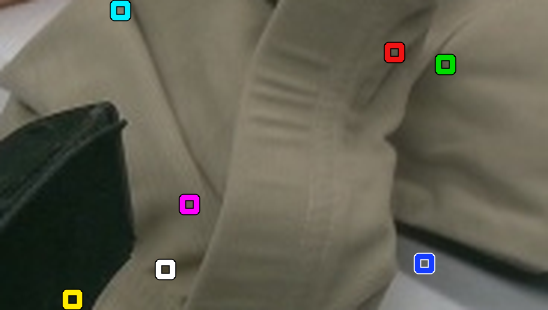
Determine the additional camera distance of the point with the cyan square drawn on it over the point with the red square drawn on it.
0.025 m
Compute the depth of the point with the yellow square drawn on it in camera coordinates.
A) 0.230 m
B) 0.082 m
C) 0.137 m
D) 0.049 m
B)
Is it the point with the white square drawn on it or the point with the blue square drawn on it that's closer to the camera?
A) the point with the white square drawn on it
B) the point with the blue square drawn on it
A)
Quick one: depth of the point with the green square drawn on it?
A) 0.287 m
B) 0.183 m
B)
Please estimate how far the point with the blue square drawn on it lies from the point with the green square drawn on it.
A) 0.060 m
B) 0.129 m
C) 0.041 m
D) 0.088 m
A)
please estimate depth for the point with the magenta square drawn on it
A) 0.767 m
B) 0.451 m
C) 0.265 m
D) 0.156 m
D)
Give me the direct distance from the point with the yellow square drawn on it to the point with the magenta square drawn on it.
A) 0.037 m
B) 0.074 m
B)
